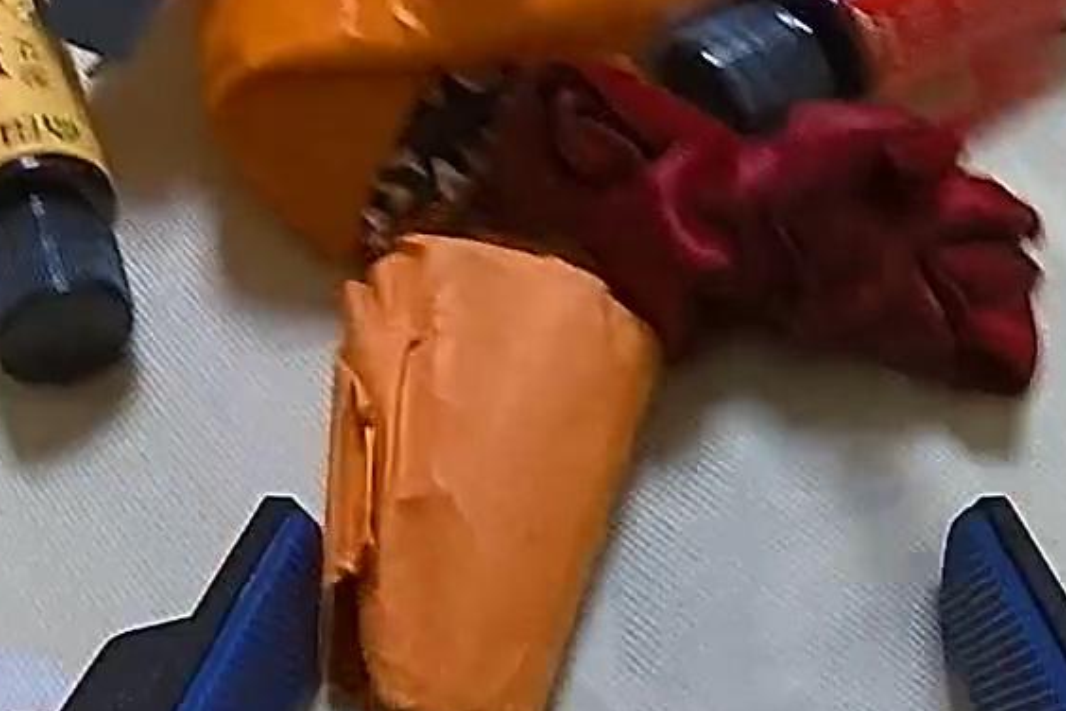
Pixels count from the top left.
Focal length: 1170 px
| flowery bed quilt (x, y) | No flowery bed quilt in view |
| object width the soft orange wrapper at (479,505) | 3 cm |
